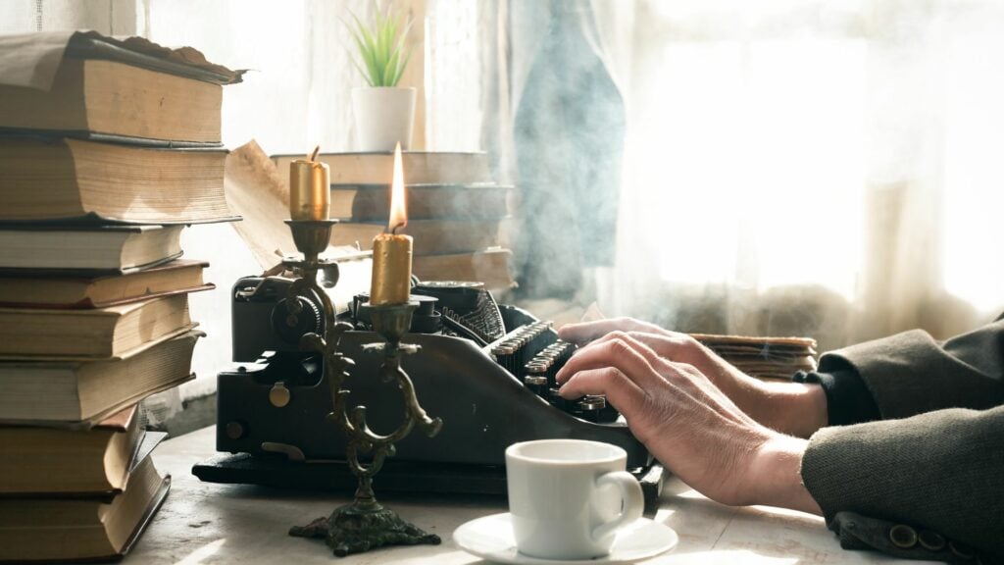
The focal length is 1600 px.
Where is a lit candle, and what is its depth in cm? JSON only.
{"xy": [391, 247], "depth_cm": 92.8}
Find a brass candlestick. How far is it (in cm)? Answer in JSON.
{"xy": [362, 440], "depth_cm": 98.2}
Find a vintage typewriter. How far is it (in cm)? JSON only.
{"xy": [447, 377], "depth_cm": 111.3}
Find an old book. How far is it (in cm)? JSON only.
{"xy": [411, 165], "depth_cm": 163.4}
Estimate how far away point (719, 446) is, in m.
1.123
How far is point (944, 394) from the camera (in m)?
1.283
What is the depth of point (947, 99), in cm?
221.1
